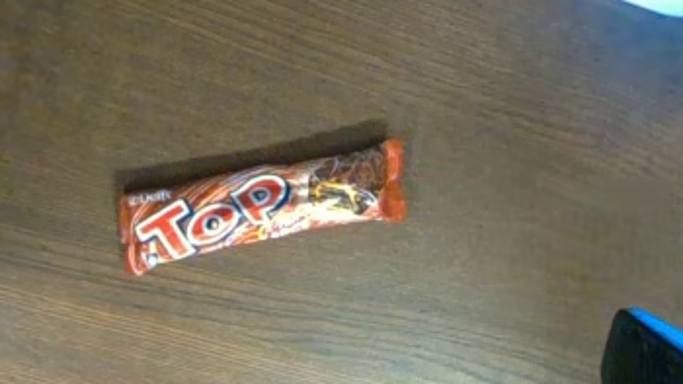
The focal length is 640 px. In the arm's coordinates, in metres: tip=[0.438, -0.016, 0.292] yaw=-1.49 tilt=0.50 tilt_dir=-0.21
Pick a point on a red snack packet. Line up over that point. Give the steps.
Red snack packet: pixel (241, 209)
Where the gripper would land: (222, 193)
Error right in the image ~ 0.011 m
Error up in the image ~ -0.010 m
Image right, in the arm's axes = (cos(yaw), sin(yaw)) = (cos(-1.49), sin(-1.49)) = (0.081, -0.997)
Image up, in the arm's axes = (-sin(yaw), cos(yaw)) = (0.997, 0.081)
Move = error right * image right + error up * image up = 0.011 * (0.081, -0.997) + (-0.010) * (0.997, 0.081) = (-0.009, -0.012) m
New position = tip + move = (0.438, -0.016) + (-0.009, -0.012) = (0.429, -0.028) m
Distance to move = sqrt((-0.009)**2 + (-0.012)**2) = 0.015 m
Lined up to begin with (within 0.02 m)? 0.015 < 0.02, so yes
